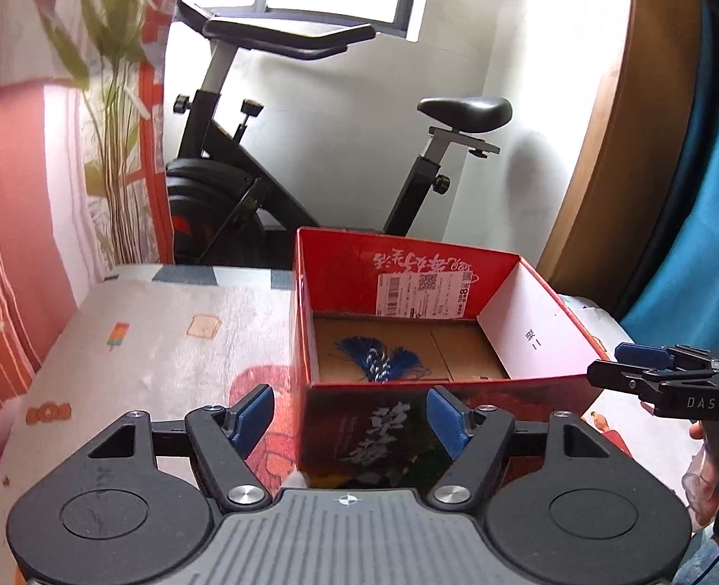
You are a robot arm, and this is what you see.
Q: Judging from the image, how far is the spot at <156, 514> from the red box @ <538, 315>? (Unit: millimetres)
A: 427 mm.
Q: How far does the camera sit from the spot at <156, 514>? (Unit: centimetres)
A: 4.4 cm.
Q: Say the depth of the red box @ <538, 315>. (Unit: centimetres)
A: 38.7 cm.
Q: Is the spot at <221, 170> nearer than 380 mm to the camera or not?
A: Nope.
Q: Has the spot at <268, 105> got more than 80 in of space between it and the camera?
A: Nope.
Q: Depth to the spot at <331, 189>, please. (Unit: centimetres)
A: 111.4 cm.
